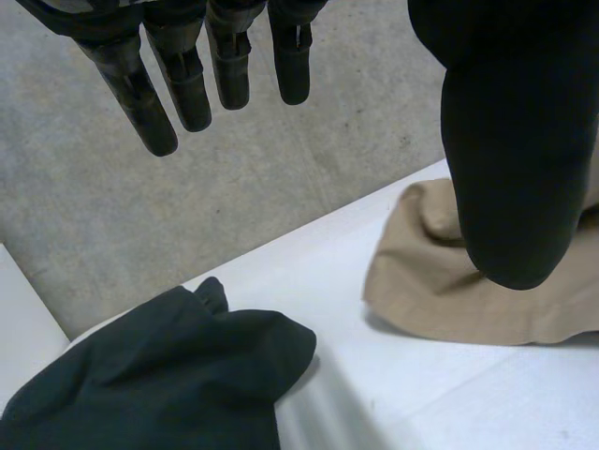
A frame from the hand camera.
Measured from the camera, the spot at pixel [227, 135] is 70.2 cm away.
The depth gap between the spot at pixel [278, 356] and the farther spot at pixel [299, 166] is 45.4 cm.
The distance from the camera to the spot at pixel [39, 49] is 60.4 cm.
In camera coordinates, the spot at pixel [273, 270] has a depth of 58.8 cm.
